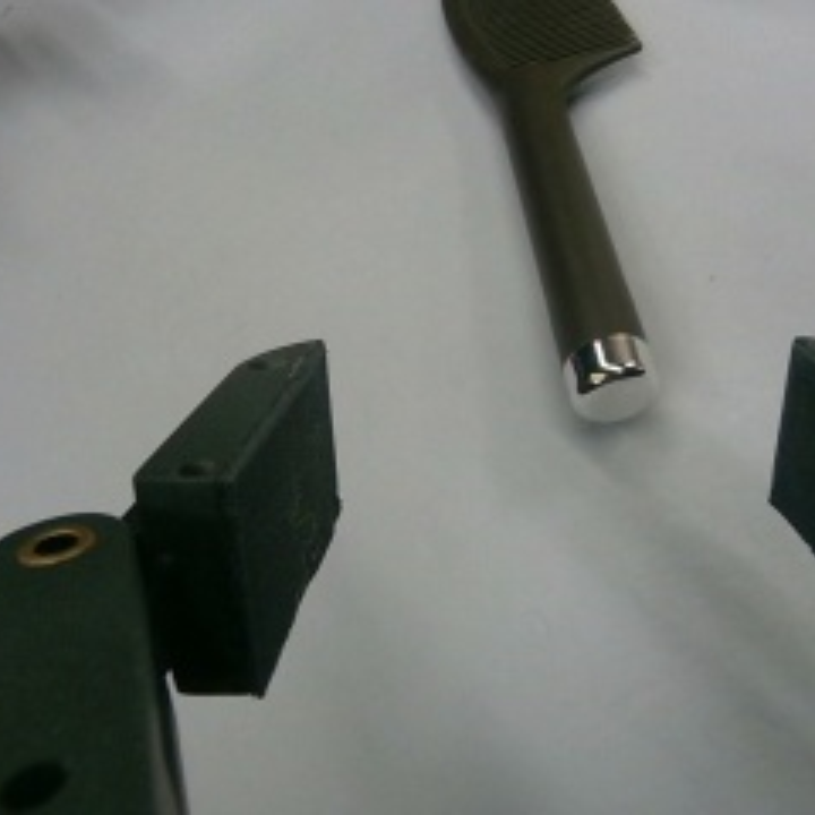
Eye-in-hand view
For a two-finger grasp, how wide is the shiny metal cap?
0.7 inches wide.
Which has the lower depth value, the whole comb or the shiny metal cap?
The shiny metal cap is the nearer one.
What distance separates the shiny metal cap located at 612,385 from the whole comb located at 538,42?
About 5.0 inches.
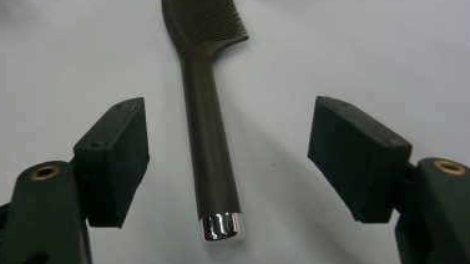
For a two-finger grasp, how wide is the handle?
0.7 inches wide.
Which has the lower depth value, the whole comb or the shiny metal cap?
The shiny metal cap is the nearer one.
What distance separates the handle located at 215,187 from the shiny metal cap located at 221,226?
About 0.6 inches.
